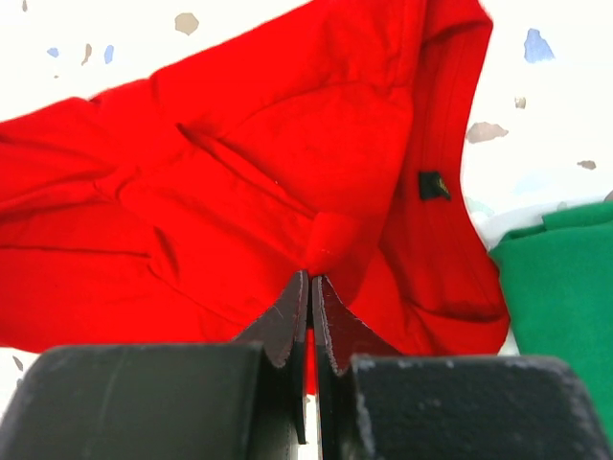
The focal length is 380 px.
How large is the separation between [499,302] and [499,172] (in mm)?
71

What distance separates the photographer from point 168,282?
0.941ft

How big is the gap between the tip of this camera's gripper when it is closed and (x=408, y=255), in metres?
0.091

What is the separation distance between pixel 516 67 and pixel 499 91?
13 millimetres

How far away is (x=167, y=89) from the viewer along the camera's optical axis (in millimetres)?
251

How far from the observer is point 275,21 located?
0.726ft

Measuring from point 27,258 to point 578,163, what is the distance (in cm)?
42.1

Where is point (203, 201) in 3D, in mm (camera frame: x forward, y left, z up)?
(255, 75, 23)

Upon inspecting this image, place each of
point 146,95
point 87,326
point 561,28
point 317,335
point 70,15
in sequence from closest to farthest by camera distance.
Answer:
point 317,335
point 561,28
point 146,95
point 70,15
point 87,326

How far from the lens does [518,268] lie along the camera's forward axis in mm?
179

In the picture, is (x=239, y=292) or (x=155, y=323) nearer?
(x=239, y=292)

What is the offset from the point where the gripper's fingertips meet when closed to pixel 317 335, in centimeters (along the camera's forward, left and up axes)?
(-6.3, -0.2, -0.5)

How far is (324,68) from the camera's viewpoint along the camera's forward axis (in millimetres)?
213

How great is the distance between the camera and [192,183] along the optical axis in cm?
25.5

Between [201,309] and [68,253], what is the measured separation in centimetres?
13.5

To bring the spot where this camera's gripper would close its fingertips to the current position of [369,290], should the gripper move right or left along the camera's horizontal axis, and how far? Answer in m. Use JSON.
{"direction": "right", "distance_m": 0.034}

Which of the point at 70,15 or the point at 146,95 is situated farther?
the point at 70,15

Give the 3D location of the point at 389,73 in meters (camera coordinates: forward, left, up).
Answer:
(0.204, -0.041, 0.088)

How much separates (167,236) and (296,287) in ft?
0.620

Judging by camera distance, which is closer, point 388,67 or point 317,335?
point 317,335

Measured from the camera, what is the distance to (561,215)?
182 mm

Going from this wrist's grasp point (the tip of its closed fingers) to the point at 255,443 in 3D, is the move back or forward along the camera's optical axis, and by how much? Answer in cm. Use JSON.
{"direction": "back", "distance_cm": 11.1}

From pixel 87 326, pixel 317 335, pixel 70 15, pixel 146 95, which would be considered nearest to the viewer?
pixel 317 335

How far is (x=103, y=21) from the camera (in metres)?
0.267

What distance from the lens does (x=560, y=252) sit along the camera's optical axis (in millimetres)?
170

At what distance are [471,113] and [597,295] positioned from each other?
0.348 ft

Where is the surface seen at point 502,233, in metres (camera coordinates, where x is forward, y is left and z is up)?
(0.205, -0.103, 0.001)
